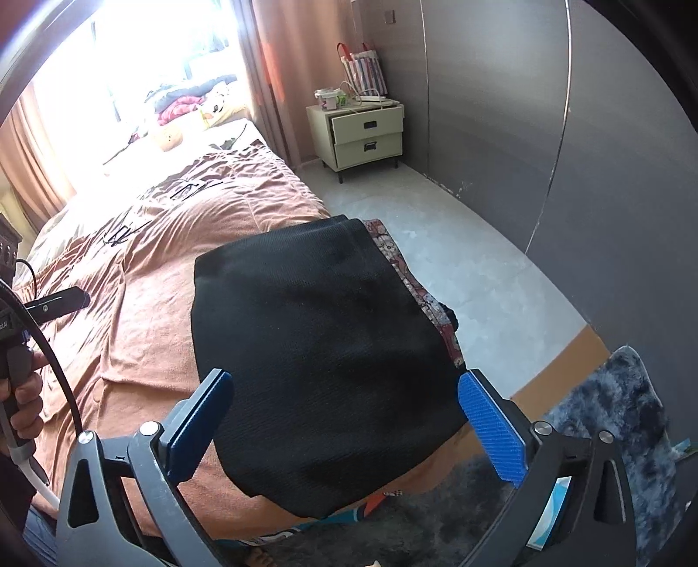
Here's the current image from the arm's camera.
3D distance between the surface at <444, 247> and the surface at <517, 186> = 476 mm
camera-nearest of the surface at <444, 247> and the surface at <121, 253> = the surface at <121, 253>
larger camera distance the surface at <216, 114> or the surface at <517, 186> = the surface at <216, 114>
the surface at <482, 241>/the surface at <122, 269> farther from lens = the surface at <482, 241>
the surface at <507, 280> depth from viewpoint = 954 mm
true distance the surface at <507, 280> to the surface at <122, 269> = 1331 mm
